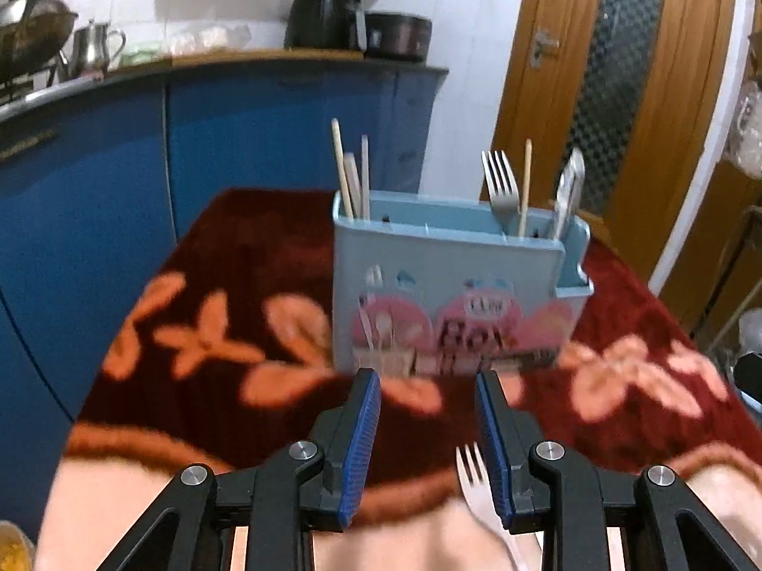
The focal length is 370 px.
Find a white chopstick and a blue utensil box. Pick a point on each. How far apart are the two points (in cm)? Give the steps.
White chopstick: at (337, 134), depth ~ 23.3 cm
Blue utensil box: at (433, 291), depth ~ 22.9 cm
Gap across the image ~ 12.5 cm
Depth gap = 23.3 - 22.9 = 0.4 cm
Straight-line distance = sqrt(gap across the image**2 + depth gap**2) = sqrt(12.5**2 + 0.4**2) = 12.5 cm
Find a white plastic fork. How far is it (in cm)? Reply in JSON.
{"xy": [500, 180], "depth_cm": 27.5}
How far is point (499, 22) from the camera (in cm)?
124.0
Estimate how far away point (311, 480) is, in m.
0.071
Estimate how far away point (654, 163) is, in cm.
126.9
